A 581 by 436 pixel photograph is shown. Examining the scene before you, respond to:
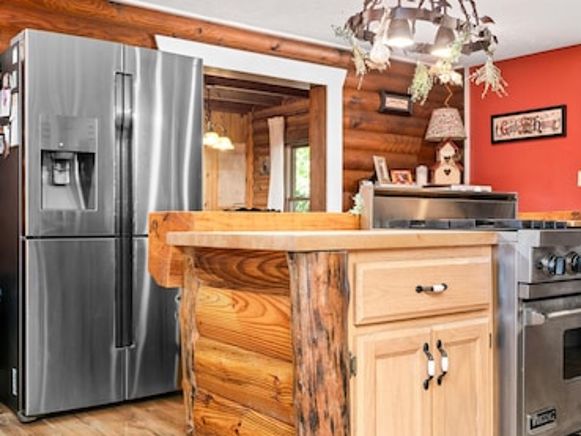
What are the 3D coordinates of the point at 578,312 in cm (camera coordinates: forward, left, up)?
(223, -98, -32)

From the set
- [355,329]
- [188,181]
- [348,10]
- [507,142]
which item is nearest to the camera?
[355,329]

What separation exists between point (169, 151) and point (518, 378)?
2.39 meters

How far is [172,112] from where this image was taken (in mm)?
3838

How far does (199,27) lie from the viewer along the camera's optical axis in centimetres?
482

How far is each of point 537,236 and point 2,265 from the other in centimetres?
284

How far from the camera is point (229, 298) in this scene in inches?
81.2

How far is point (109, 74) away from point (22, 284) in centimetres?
116

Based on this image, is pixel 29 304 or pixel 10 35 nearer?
pixel 29 304

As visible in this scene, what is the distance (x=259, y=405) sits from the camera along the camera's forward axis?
76.0 inches

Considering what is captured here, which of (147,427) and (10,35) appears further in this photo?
(10,35)

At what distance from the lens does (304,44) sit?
17.8 feet

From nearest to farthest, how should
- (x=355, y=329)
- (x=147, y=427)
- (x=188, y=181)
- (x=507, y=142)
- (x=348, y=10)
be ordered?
1. (x=355, y=329)
2. (x=147, y=427)
3. (x=188, y=181)
4. (x=348, y=10)
5. (x=507, y=142)

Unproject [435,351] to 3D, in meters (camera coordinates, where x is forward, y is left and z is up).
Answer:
(1.93, -0.42, -0.39)

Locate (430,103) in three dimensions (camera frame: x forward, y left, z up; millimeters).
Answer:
(6310, -1337, 1095)

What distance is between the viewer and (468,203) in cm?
316

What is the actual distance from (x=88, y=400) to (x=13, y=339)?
0.49m

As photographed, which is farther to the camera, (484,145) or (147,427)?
(484,145)

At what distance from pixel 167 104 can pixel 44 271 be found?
1112 mm

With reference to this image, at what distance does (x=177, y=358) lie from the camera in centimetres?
383

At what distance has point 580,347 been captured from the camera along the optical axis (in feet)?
7.65

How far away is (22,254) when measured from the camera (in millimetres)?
3442

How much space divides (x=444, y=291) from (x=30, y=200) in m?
2.28
